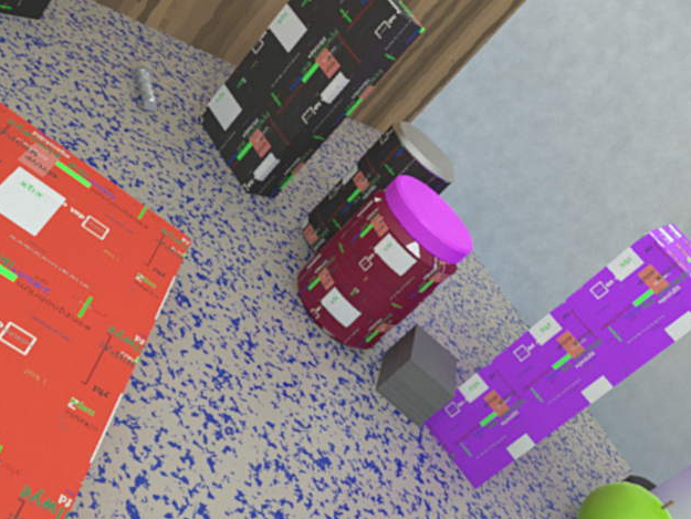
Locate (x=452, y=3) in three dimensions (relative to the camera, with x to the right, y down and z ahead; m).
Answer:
(0.124, -0.296, 0.894)

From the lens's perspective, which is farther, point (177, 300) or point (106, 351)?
point (177, 300)

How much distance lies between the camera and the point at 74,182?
417 millimetres

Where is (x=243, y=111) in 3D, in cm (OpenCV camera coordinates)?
(-8.3, -12.1, 62.5)

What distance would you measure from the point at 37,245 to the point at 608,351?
0.349 metres

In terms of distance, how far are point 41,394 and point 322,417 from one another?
0.210 metres

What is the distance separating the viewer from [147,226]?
1.431 feet

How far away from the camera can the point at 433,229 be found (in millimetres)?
508

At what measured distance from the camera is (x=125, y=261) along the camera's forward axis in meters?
0.400

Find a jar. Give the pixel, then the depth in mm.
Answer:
(383, 263), 519 mm

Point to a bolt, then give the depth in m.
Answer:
(143, 80), 0.609 m

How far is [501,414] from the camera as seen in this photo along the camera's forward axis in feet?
1.748

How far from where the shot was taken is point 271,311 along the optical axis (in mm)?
524

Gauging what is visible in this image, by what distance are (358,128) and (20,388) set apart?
709 mm

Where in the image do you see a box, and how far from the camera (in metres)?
(578, 352), 0.505 metres

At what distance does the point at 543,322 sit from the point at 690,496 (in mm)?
241

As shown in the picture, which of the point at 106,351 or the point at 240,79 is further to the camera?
the point at 240,79

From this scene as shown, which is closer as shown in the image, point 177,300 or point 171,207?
point 177,300

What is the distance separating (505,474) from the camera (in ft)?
1.951

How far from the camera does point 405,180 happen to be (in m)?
0.539
